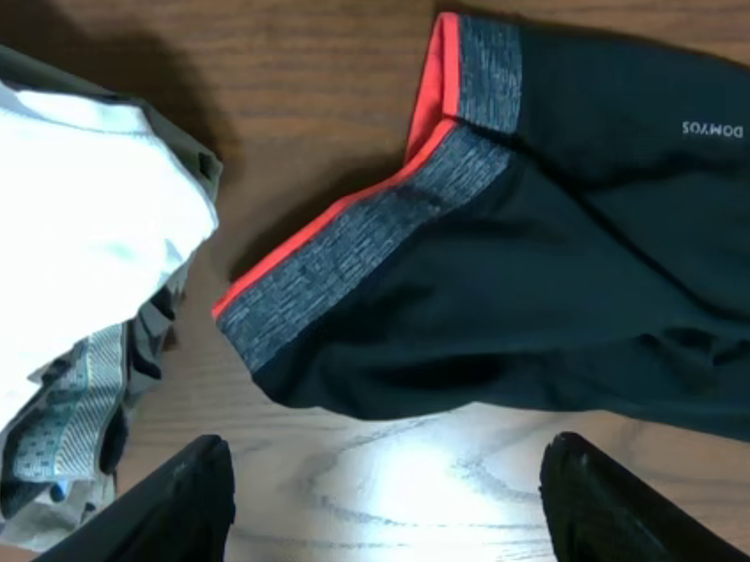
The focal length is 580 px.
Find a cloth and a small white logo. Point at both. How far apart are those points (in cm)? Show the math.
Cloth: at (646, 248), depth ≈ 34.0 cm
Small white logo: at (694, 128), depth ≈ 35.9 cm
Gap across the image ≈ 8.6 cm
Depth gap = 35.9 - 34.0 = 1.9 cm
Total distance = sqrt(gap across the image^2 + depth gap^2) = sqrt(8.6^2 + 1.9^2) = 8.8 cm
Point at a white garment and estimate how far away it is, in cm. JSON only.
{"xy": [18, 212], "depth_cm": 24.3}
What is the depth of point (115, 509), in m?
0.07
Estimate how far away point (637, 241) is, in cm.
34.0
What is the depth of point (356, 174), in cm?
35.5
